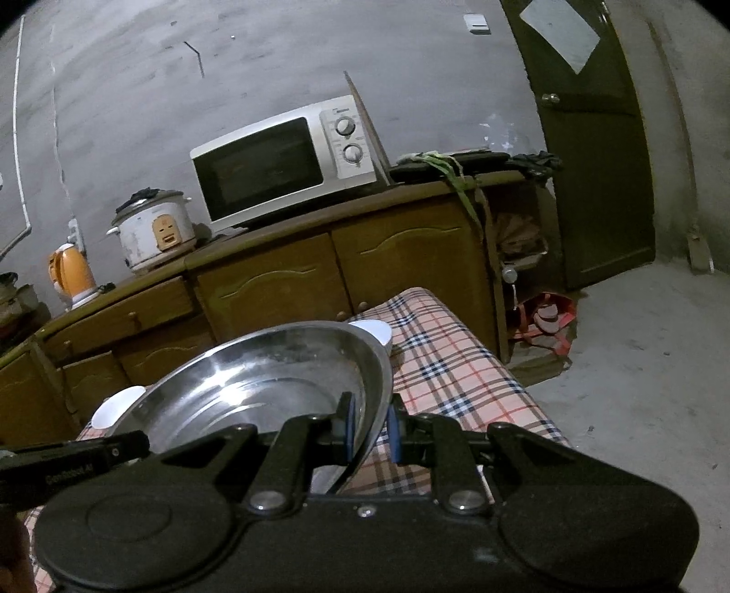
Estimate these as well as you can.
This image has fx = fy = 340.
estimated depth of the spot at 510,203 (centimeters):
100.9
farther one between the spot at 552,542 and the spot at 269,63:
spot at 269,63
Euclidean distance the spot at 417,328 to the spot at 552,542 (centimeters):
60.6
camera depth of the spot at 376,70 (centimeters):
104.9
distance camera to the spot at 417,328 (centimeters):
64.1
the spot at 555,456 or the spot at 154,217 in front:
spot at 555,456
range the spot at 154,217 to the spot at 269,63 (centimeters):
74.3
